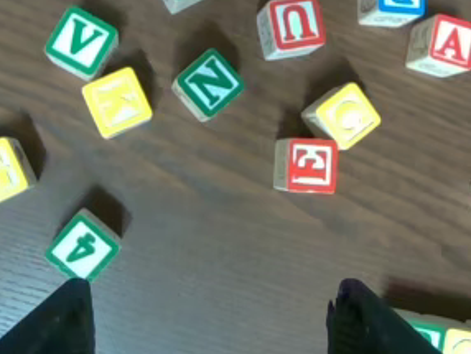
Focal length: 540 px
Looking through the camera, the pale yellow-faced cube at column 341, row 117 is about 30.9 cm away.
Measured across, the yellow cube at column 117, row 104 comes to 3.0 cm.
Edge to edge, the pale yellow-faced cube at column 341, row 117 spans 3.5 cm.
